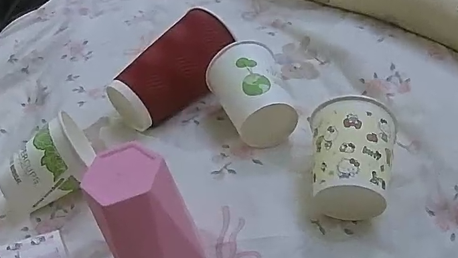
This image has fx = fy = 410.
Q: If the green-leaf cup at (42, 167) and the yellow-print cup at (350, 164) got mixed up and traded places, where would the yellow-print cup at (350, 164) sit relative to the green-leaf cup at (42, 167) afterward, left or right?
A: Left.
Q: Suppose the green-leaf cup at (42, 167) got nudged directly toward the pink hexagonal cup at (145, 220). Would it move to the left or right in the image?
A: Right.
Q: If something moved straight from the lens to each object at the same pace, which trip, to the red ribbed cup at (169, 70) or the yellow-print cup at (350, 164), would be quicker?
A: The yellow-print cup.
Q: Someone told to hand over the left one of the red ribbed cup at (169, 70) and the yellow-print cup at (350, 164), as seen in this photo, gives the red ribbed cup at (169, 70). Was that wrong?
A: No.
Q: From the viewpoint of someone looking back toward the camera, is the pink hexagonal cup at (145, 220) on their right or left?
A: Right.
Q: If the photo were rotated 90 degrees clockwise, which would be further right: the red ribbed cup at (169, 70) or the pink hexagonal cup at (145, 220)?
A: The red ribbed cup.
